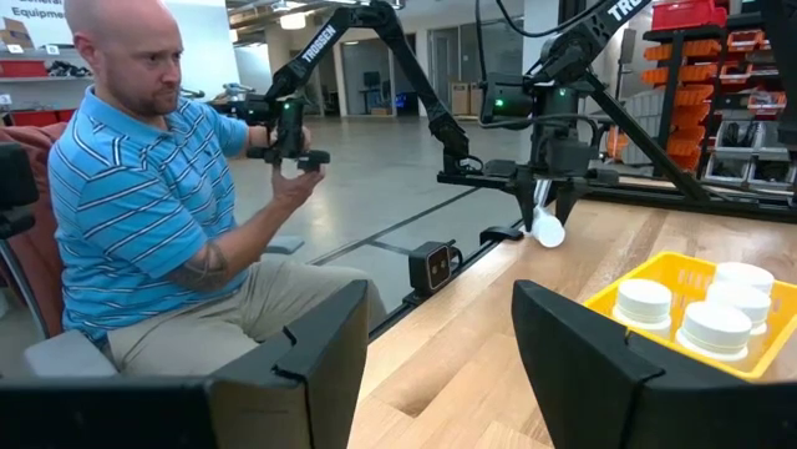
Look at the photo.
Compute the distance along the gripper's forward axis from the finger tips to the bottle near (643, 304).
approx. 162 millimeters
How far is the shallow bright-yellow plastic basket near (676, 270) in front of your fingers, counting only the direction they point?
approx. 254 millimeters
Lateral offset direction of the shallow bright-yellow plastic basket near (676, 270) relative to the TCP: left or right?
right
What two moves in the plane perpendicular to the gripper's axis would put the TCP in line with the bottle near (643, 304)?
169 millimeters to the right; 103 millimeters down
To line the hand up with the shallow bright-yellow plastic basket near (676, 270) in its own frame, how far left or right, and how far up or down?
258 millimeters to the right; 121 millimeters down
